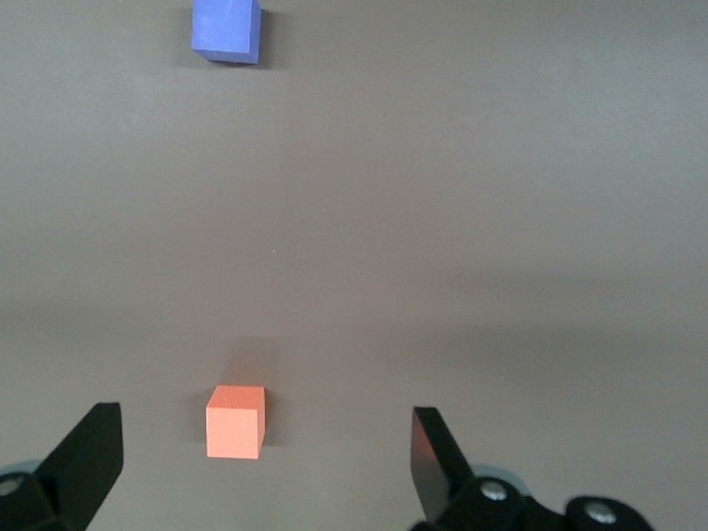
OK, so which way does the blue block near (226,12) need to be slid to line up with the gripper, left or right in this view?
right
Along the horizontal axis, is the orange block near (237,418) right of the end effector?
Nope
Starting from the blue block near (226,12), which way in the image do you go to reach the orange block near (237,418): up or down?
down
With a forward move of 20 cm, do the fingertips end up short of where they'd be level with the orange block near (237,418)?
Yep
